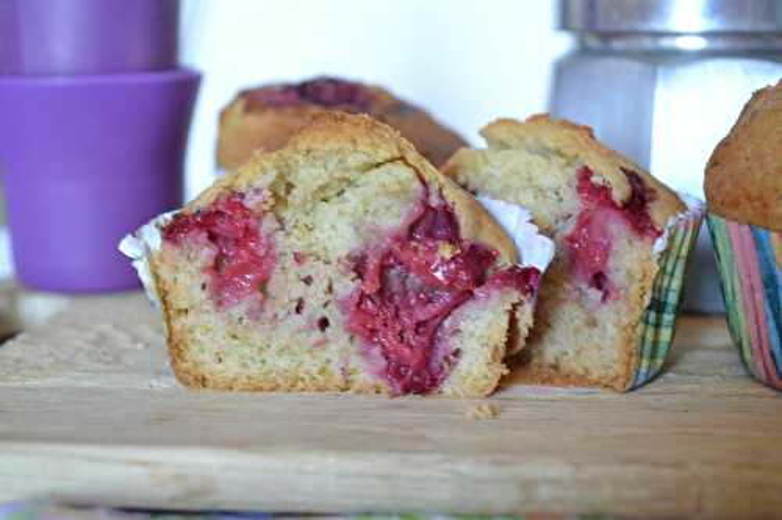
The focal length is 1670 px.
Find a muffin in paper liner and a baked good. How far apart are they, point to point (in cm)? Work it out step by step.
Muffin in paper liner: at (665, 295), depth ≈ 31.0 cm
Baked good: at (338, 272), depth ≈ 30.7 cm
Offset in the image plane ≈ 6.1 cm
Depth offset = 31.0 - 30.7 = 0.3 cm
Distance = sqrt(offset in the image plane^2 + depth offset^2) = sqrt(6.1^2 + 0.3^2) = 6.1 cm
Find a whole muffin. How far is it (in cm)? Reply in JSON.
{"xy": [315, 99], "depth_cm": 39.0}
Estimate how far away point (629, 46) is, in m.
0.36
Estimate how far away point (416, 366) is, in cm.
30.6
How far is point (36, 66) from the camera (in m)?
0.39
